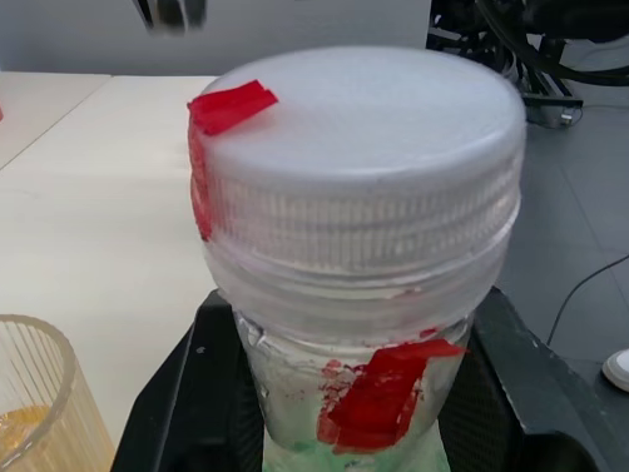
Q: What distance separates the surface at (456, 428) from the camera? In cm, please. Just the number.
A: 6.9
Q: What's farther from the viewpoint: the surface at (39, 333) or the surface at (444, 304)?
A: surface at (39, 333)
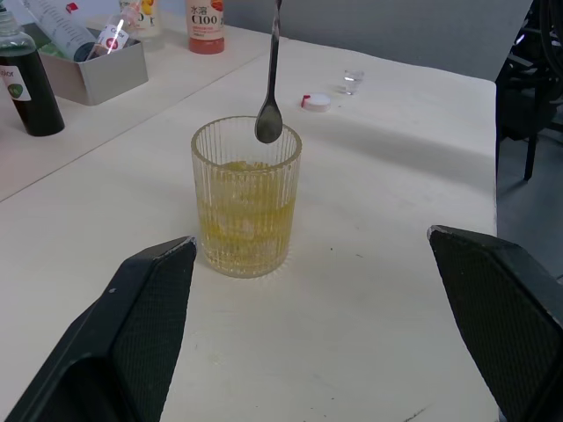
Q: What distance separates the grey box @ (97, 70) from the camera? In cm, please. Just the number.
A: 41.9
Q: What's farther from the viewpoint: the surface at (254, 158) or the surface at (318, 84)?
A: surface at (318, 84)
